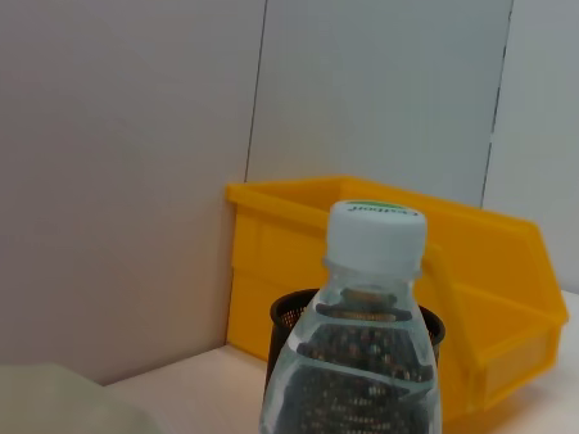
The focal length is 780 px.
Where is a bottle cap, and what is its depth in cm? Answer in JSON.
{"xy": [374, 238], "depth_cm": 23.4}
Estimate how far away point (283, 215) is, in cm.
52.9
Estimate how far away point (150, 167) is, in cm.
49.4
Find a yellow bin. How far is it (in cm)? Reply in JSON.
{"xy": [488, 280], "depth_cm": 58.9}
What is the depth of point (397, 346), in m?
0.24
